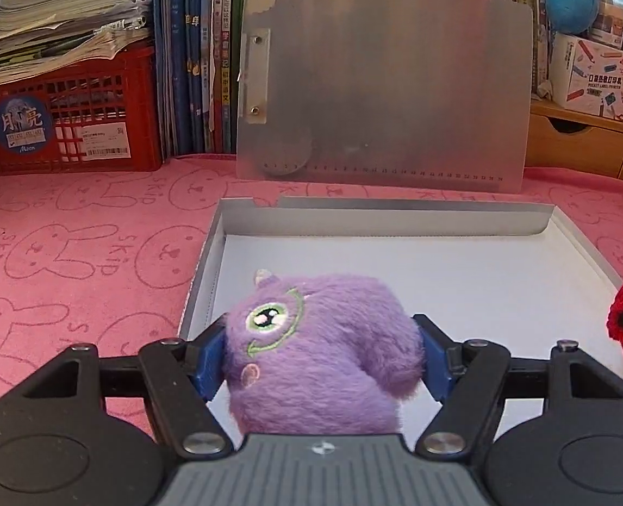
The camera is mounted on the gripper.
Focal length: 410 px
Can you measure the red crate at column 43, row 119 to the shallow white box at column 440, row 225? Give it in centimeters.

About 45 centimeters.

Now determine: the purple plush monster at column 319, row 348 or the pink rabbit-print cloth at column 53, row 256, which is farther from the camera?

The pink rabbit-print cloth is farther.

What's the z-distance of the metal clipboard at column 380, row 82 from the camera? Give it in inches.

Its depth is about 15 inches.

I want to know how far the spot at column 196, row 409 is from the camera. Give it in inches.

3 inches or so.

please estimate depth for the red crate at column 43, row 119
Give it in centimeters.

That's 39 centimeters.

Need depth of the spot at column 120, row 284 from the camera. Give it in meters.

About 0.28 meters.

